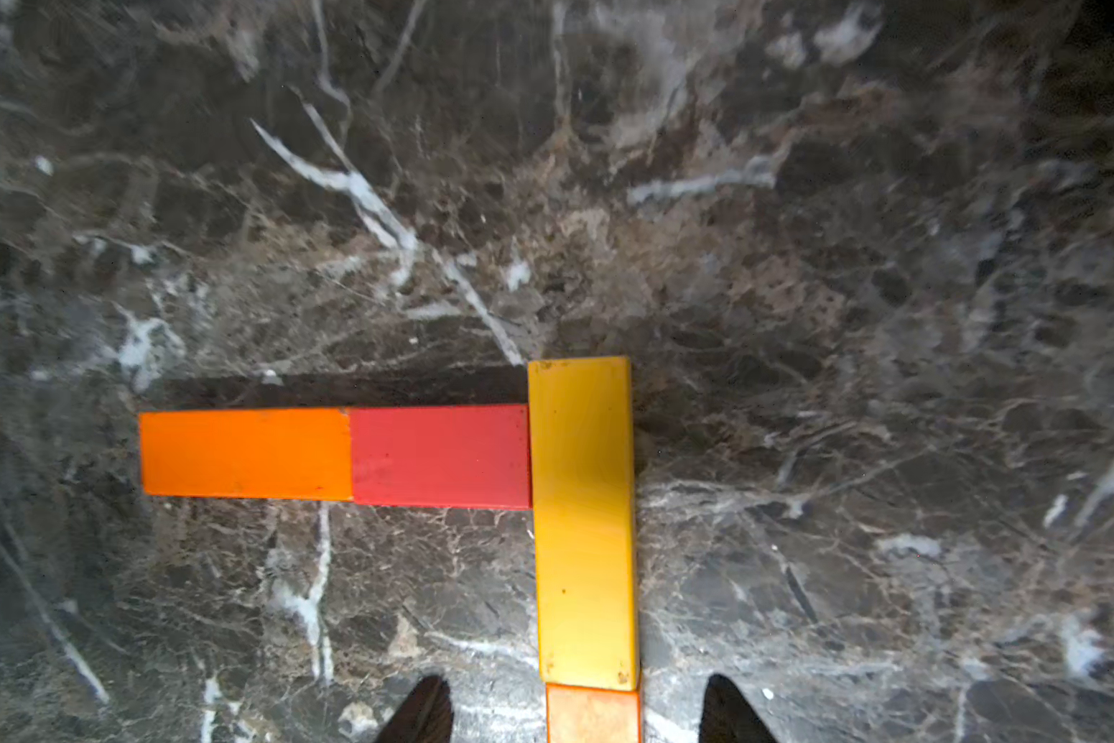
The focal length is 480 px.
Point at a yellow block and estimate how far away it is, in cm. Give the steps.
Position in the image: (579, 391)
Edge pixels: (578, 359), (589, 687)
Span in pixels = √((589 − 578)² + (687 − 359)²) = 328 px
Real span ≈ 9.0 cm
Depth = focal length × real span ÷ span in pixels = 480 × 9.0 ÷ 328 = 13.2 cm
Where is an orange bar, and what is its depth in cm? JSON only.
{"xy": [210, 453], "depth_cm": 17.0}
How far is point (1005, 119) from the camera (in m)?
0.12
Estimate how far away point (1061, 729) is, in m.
0.13
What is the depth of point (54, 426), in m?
0.20
